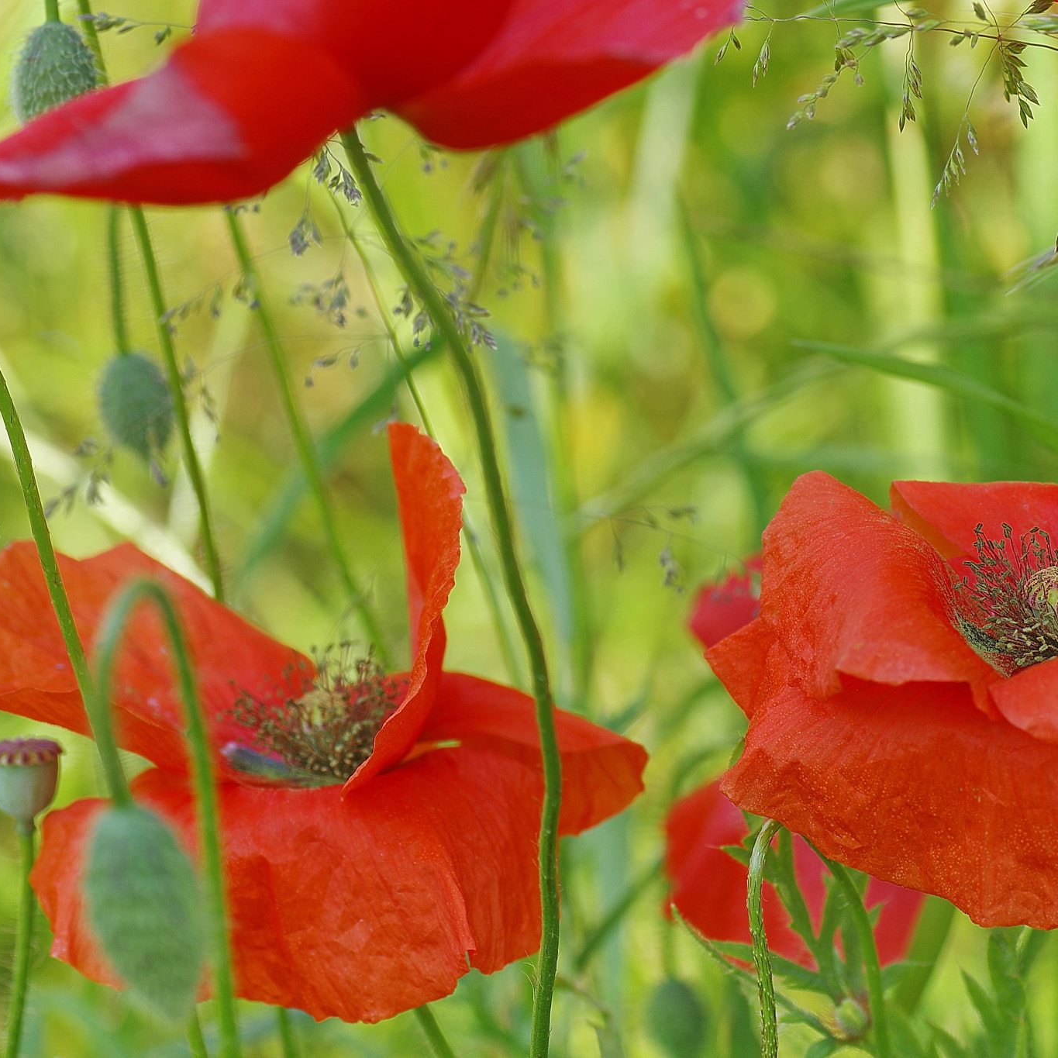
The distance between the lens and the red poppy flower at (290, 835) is 276 millimetres.
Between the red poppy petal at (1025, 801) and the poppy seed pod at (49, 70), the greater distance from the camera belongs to the poppy seed pod.
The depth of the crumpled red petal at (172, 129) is 211 millimetres.
